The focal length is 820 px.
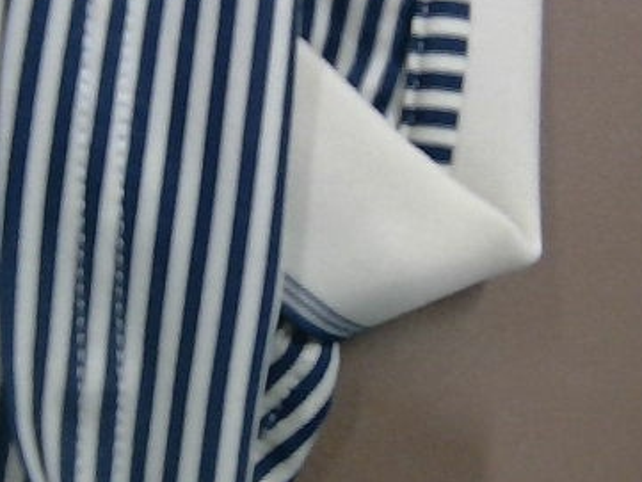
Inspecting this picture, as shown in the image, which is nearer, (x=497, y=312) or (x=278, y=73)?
(x=278, y=73)

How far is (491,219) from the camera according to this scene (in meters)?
0.150

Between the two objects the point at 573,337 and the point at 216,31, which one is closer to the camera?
the point at 216,31

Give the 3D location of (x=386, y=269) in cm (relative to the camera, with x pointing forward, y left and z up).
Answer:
(14.6, -1.1, -0.5)

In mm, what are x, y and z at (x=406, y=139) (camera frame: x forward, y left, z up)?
(154, -16, 19)

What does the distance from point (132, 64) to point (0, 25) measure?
2.2 cm

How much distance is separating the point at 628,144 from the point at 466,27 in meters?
0.049

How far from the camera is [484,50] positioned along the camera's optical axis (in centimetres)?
15.8

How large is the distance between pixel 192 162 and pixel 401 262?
0.041 m

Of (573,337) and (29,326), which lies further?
(573,337)

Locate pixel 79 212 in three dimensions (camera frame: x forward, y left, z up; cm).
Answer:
(13.0, 3.9, 0.5)

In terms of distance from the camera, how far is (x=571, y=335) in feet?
0.571

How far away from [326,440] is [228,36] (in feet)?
0.250

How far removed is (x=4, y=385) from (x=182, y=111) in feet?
0.176

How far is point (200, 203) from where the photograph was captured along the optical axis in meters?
0.135

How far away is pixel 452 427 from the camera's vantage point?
0.164 metres

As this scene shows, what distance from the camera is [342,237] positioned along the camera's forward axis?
0.145m

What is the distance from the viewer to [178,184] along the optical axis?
0.134 m

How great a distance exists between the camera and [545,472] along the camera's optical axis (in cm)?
17.1

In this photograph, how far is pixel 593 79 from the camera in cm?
17.8
